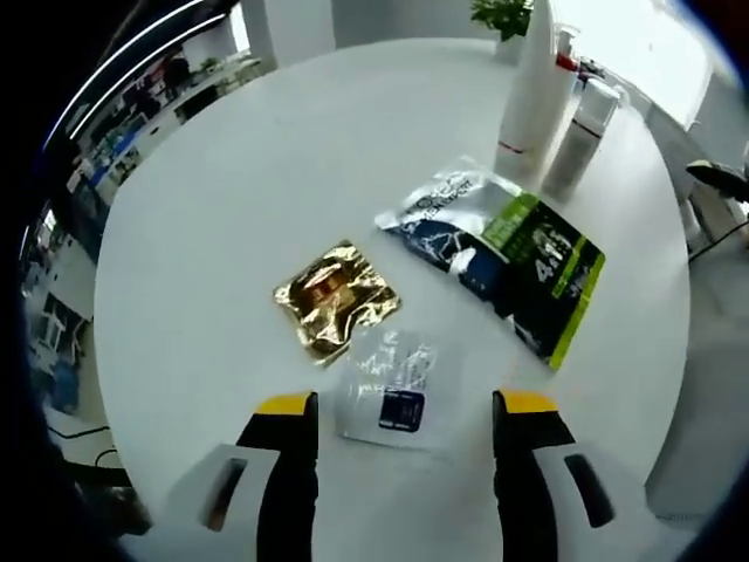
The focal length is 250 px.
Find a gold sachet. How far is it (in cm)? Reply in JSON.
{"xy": [336, 301], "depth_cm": 14.9}
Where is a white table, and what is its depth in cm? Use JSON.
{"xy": [211, 200], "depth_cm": 20.2}
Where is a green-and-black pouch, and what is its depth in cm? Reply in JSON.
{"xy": [497, 254], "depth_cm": 15.7}
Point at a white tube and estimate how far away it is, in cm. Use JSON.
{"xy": [529, 96], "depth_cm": 12.0}
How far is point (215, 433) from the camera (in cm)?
10.9
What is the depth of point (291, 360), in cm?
13.4
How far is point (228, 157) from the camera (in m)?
0.241
